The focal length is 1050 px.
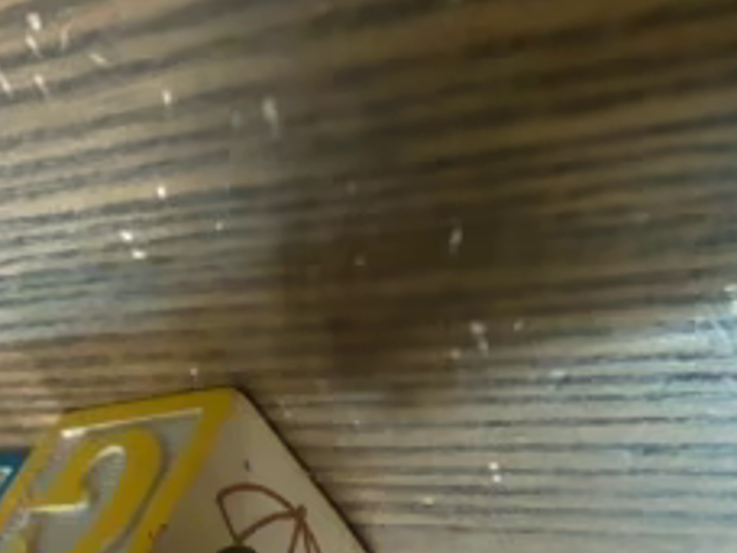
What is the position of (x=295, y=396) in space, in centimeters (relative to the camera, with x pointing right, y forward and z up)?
(-0.8, 10.8, -1.2)

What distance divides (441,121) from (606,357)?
26 millimetres

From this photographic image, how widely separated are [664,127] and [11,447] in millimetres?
98

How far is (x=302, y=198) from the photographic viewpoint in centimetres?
9.0

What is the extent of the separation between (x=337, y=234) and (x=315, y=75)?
0.016 m

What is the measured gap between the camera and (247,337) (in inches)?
4.14

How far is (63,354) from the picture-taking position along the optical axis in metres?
0.118

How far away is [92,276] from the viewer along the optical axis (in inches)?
4.19

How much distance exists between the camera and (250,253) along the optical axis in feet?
0.317

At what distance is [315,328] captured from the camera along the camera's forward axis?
0.330 feet

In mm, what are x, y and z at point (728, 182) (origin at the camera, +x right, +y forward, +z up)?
(26, 75, 7)

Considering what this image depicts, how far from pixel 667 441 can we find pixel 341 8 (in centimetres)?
4.8

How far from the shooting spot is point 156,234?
0.099 meters

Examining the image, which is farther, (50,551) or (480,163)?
(50,551)

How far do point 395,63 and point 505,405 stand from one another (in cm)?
3.7

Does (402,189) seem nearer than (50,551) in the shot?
Yes

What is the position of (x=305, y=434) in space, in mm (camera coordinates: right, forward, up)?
(-7, 112, -17)

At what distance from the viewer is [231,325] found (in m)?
0.104

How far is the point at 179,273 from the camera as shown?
102 mm

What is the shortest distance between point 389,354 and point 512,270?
1.7cm
